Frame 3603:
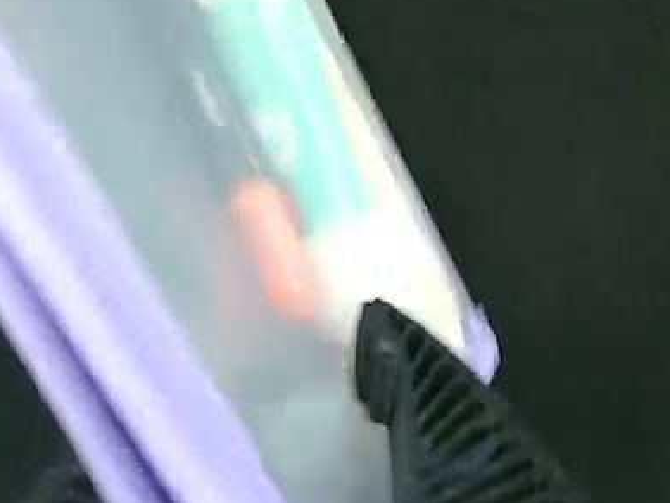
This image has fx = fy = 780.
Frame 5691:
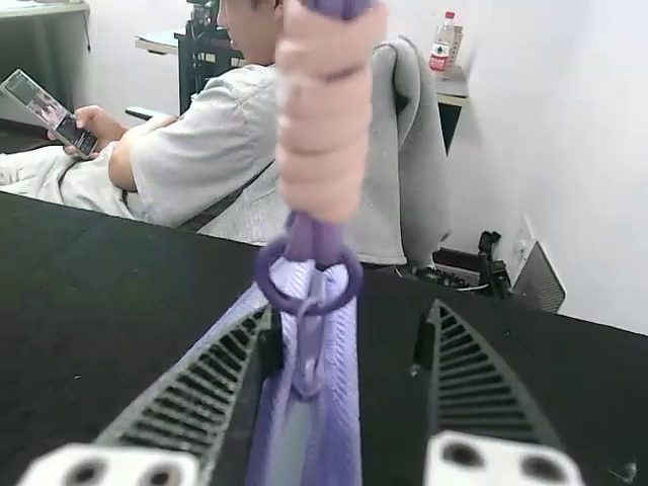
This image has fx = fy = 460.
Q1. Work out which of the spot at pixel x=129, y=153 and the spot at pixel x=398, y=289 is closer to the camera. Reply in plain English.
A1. Of the spot at pixel x=398, y=289 and the spot at pixel x=129, y=153, the one nearer the lens is the spot at pixel x=398, y=289.

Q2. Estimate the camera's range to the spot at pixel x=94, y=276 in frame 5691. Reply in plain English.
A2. From where the picture was taken, the spot at pixel x=94, y=276 in frame 5691 is about 417mm away.

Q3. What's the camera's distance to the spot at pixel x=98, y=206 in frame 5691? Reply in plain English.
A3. The spot at pixel x=98, y=206 in frame 5691 appears at a camera distance of 754mm.

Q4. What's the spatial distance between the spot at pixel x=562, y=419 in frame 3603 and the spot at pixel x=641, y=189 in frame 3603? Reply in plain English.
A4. The distance separating the spot at pixel x=562, y=419 in frame 3603 and the spot at pixel x=641, y=189 in frame 3603 is roughly 74mm.

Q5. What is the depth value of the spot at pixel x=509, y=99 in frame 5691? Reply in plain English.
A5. The range from the camera to the spot at pixel x=509, y=99 in frame 5691 is 1398mm.

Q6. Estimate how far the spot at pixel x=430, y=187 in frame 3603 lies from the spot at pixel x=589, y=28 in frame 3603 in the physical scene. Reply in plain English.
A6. As the crow flies, the spot at pixel x=589, y=28 in frame 3603 to the spot at pixel x=430, y=187 in frame 3603 is 60mm.

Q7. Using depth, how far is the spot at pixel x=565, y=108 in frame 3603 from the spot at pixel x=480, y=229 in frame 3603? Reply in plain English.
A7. The Euclidean distance from the spot at pixel x=565, y=108 in frame 3603 to the spot at pixel x=480, y=229 in frame 3603 measures 40mm.

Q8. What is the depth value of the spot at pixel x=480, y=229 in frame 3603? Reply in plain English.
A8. The range from the camera to the spot at pixel x=480, y=229 in frame 3603 is 221mm.

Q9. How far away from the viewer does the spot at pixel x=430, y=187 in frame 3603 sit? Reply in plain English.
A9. In camera coordinates, the spot at pixel x=430, y=187 in frame 3603 has a depth of 215mm.

